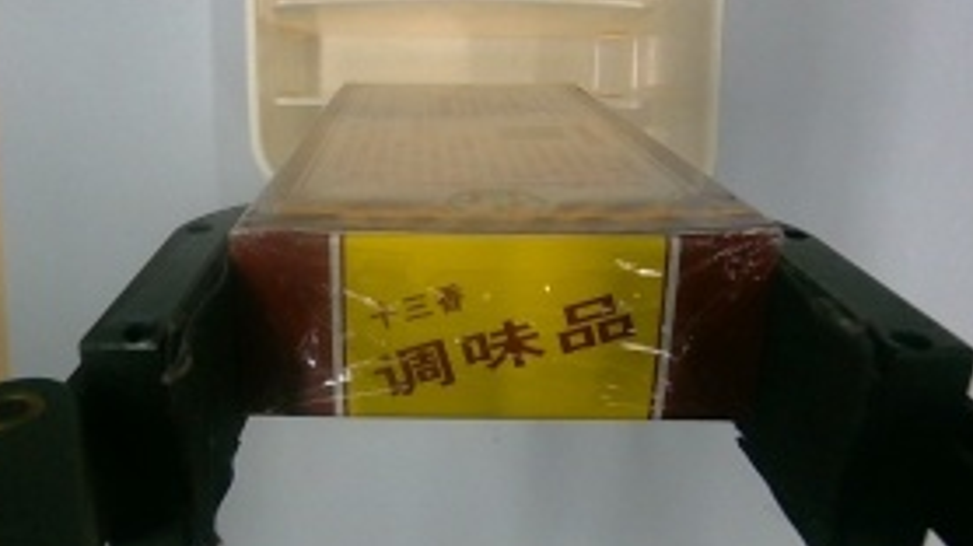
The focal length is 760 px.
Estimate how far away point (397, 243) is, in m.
0.080
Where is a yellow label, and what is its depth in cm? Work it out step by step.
Position in the image: (498, 323)
Endpoints: (344, 327), (659, 327)
Size in the image = 659 − 344 = 315 px
Real size ≈ 3.5 cm
Depth = focal length × real size ÷ size in the image = 760 × 3.5 ÷ 315 = 8.4 cm
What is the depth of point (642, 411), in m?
0.087
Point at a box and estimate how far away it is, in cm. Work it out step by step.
Position in the image: (498, 267)
Endpoints: (232, 252), (778, 252)
Size in the image = 778 − 232 = 546 px
Real size ≈ 5.9 cm
Depth = focal length × real size ÷ size in the image = 760 × 5.9 ÷ 546 = 8.2 cm
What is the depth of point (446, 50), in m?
0.308
